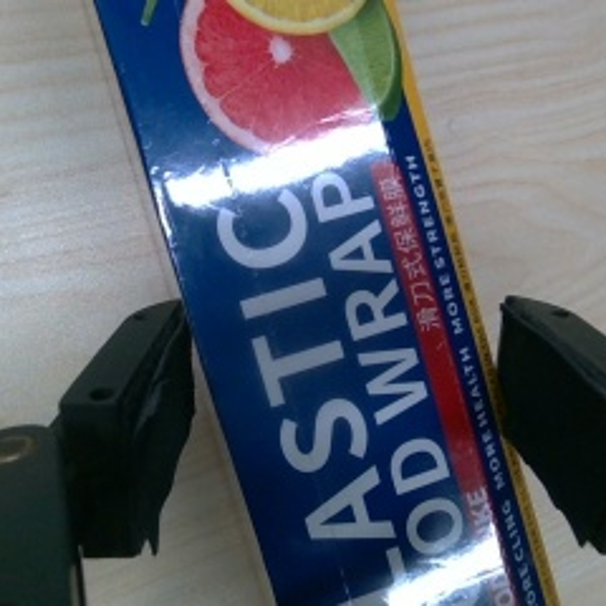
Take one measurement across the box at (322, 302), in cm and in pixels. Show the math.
Actual span ≈ 3.9 cm
Edges: (195, 338), (465, 263)
Span in the image = √((465 - 195)² + (338 - 263)²) = 280 px
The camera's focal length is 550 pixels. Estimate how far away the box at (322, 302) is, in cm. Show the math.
Distance from the camera = focal length · actual span / span in the image = 550 · 3.9 / 280 = 7.7 cm
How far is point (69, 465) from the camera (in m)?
0.067
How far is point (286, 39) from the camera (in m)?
0.075
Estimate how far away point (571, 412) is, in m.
0.073
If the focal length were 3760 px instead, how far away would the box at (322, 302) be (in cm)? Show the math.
Distance from the camera = focal length · actual span / span in the image = 3760 · 3.9 / 280 = 52.4 cm
